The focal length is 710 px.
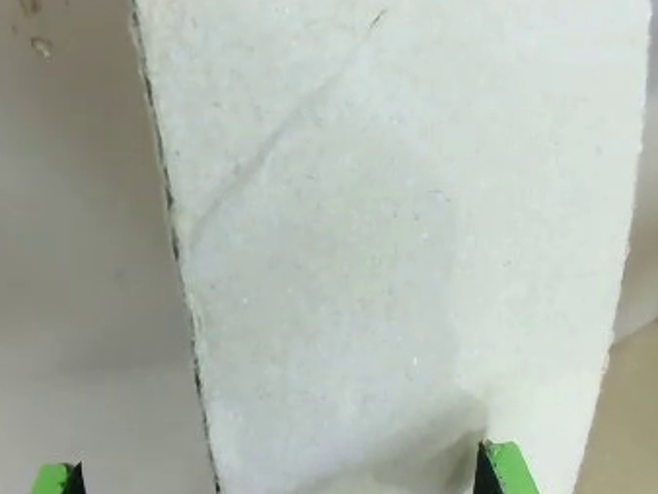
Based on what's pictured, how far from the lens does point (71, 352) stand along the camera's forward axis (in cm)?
22.0

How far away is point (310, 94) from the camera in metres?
0.096

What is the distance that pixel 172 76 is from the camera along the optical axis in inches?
3.32

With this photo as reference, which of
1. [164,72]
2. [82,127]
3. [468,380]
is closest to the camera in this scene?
[164,72]

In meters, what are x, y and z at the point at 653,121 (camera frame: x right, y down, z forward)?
(0.164, -0.062, 0.328)

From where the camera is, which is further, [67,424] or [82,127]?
[67,424]

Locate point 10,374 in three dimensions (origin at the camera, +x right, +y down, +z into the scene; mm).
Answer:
(-103, 42, 211)

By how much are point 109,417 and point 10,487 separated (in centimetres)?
4.7

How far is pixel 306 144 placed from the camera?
3.89 inches

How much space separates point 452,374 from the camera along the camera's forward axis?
135 mm

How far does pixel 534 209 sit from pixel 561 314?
1.21 inches

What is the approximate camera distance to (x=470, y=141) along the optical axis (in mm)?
116

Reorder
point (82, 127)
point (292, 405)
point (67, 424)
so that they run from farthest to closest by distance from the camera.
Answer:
1. point (67, 424)
2. point (82, 127)
3. point (292, 405)

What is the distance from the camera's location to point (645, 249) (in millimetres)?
366

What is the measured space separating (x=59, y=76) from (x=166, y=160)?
116mm

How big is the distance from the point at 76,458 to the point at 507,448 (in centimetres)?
16.6

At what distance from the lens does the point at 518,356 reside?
146mm

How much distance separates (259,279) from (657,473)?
0.916 feet

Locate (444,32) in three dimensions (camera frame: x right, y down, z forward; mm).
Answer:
(18, -33, 105)

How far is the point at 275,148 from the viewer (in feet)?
0.315

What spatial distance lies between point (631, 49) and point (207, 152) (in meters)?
0.095

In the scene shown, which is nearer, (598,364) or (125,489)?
(598,364)
